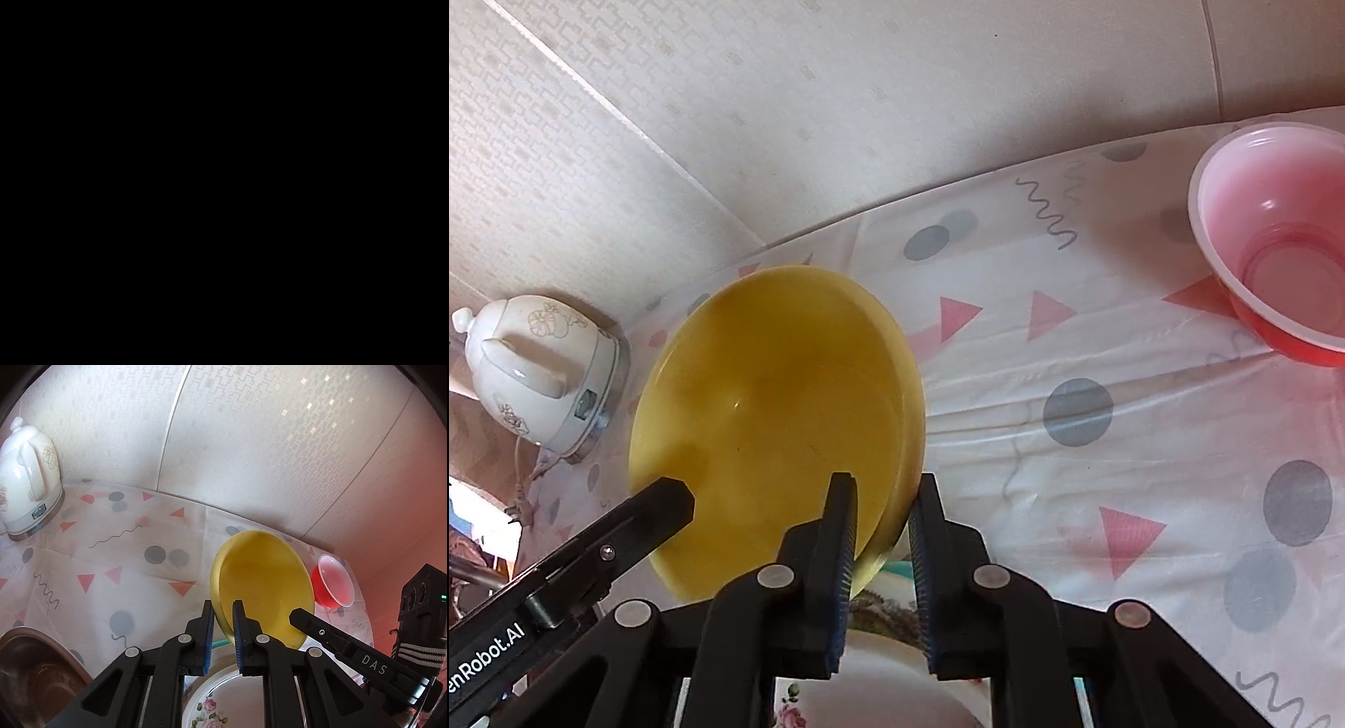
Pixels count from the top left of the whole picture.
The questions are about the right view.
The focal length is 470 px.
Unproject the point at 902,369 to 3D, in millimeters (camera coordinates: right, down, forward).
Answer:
(2, 1, 119)

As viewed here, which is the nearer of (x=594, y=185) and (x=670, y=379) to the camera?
(x=670, y=379)

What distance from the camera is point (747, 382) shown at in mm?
178

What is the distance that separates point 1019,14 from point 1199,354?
215 millimetres

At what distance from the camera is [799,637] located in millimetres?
66

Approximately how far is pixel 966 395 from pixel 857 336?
85 mm

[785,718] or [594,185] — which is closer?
[785,718]

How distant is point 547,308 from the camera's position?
0.36 metres

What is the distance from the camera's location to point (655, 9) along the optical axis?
198 millimetres

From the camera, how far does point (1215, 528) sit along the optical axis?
13.3 centimetres

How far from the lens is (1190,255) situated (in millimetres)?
188

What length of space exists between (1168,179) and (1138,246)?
0.174 feet

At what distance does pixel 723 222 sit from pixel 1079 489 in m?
0.34

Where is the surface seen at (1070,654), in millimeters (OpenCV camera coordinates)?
(30, 49, 63)

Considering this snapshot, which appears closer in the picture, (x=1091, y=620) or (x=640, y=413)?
(x=1091, y=620)

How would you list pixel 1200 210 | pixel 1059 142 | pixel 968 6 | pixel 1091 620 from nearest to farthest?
pixel 1091 620, pixel 1200 210, pixel 968 6, pixel 1059 142

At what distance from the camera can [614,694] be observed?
0.145ft

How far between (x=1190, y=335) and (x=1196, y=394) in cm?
2.8

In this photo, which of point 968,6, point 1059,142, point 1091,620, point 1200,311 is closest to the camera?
point 1091,620

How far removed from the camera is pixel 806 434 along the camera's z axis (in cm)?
16.9

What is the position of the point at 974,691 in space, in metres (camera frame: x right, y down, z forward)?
(0.025, 0.104, 0.119)

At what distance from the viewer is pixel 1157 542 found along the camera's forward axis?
0.14 metres

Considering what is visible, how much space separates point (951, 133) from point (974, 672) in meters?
0.31
